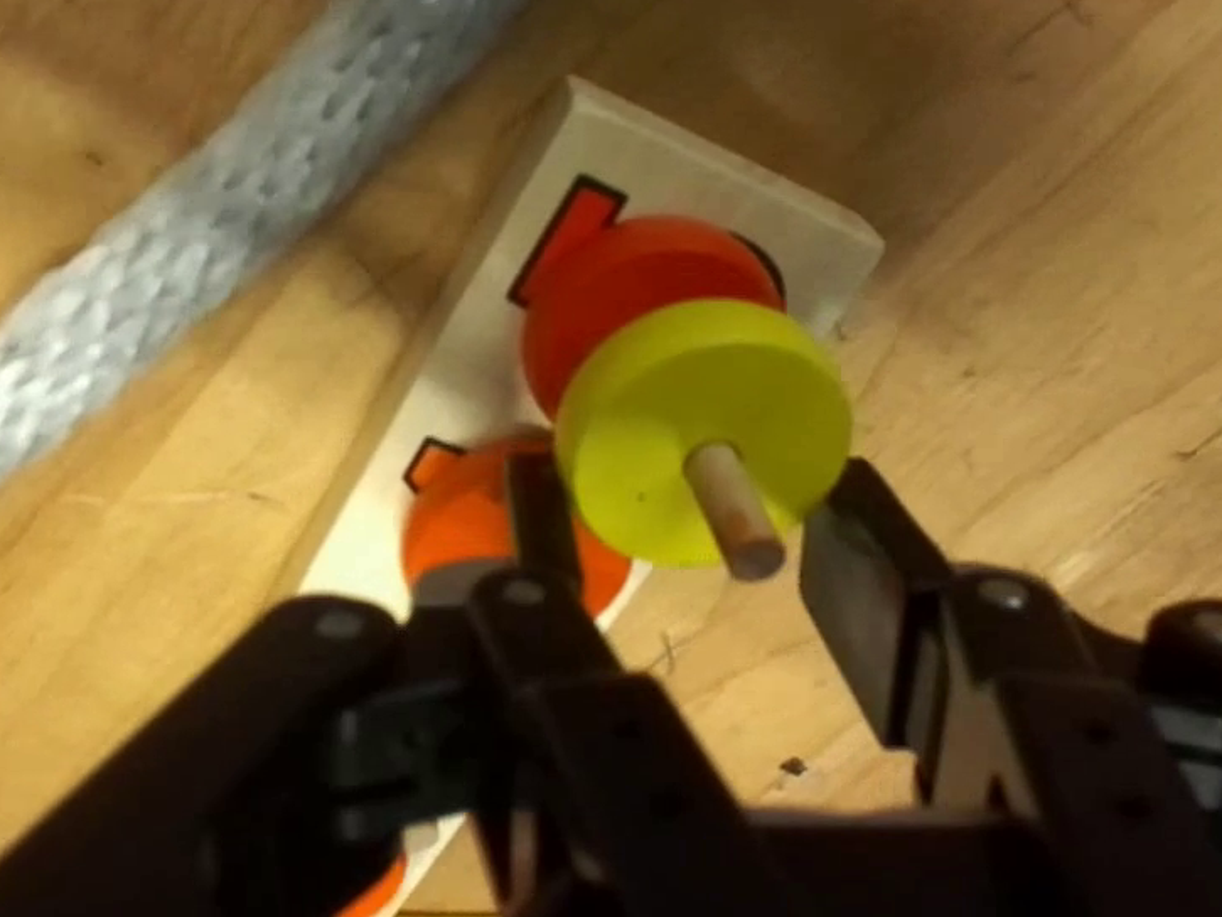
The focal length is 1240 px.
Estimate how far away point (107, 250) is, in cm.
17.2
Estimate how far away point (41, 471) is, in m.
0.198
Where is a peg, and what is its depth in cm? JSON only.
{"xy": [732, 513], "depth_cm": 14.4}
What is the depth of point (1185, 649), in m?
0.117
